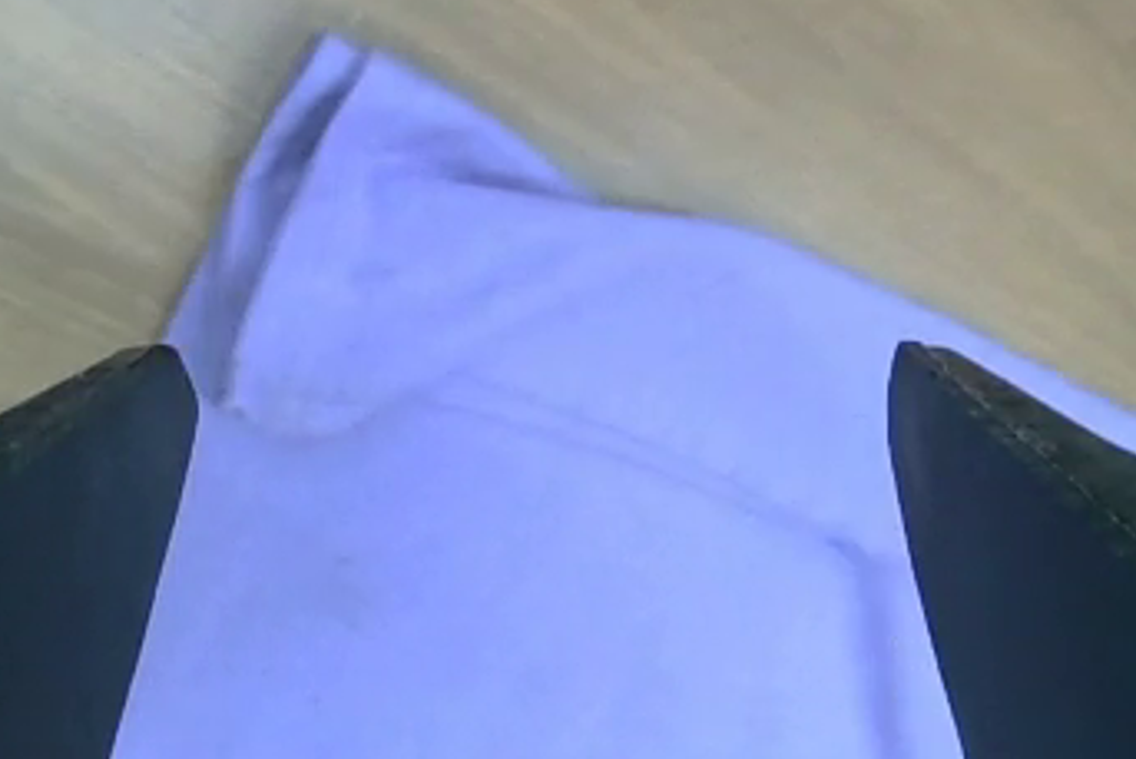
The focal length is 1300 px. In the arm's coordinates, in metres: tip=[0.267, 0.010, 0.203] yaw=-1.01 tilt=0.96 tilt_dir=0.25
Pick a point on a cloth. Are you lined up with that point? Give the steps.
Cloth: at (538, 661)
Going straight down, the gripper lands at: (277, 303)
Offset right in the picture ≈ 0.071 m
Offset up in the picture ≈ -0.100 m
Picture right, in the arm's axes = (cos(yaw), sin(yaw)) = (cos(-1.01), sin(-1.01)) = (0.532, -0.847)
Picture up, in the arm's axes = (-sin(yaw), cos(yaw)) = (0.847, 0.532)
Move = offset right × picture right + offset up × picture up = 0.071 × (0.532, -0.847) + (-0.100) × (0.847, 0.532) = (-0.047, -0.113) m
Goal = tip + move = (0.267, 0.010) + (-0.047, -0.113) = (0.220, -0.103) m
Length of the move = √((-0.047)² + (-0.113)²) = 0.122 m
Lined up (within 0.02 m)? 0.122 ≥ 0.02, so no
